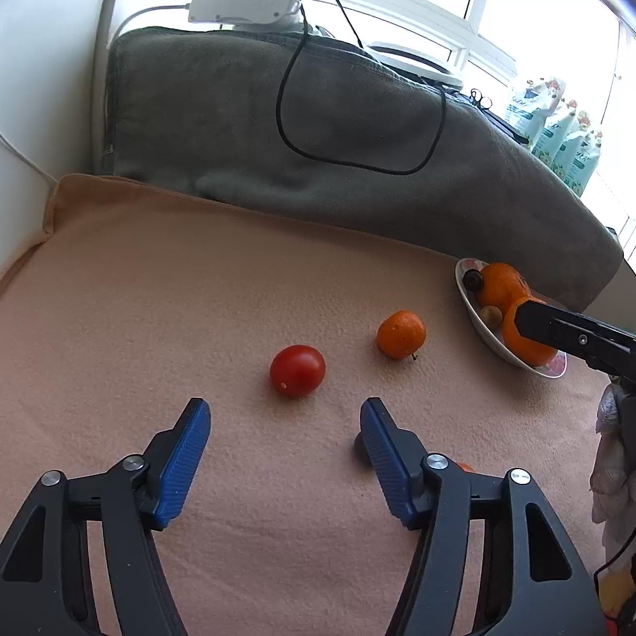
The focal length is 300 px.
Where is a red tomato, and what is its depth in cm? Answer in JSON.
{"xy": [298, 365], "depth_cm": 16.7}
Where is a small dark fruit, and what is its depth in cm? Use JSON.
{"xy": [472, 279], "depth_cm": 27.1}
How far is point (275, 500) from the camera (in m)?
0.130
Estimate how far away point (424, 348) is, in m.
0.231
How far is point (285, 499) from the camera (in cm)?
13.1
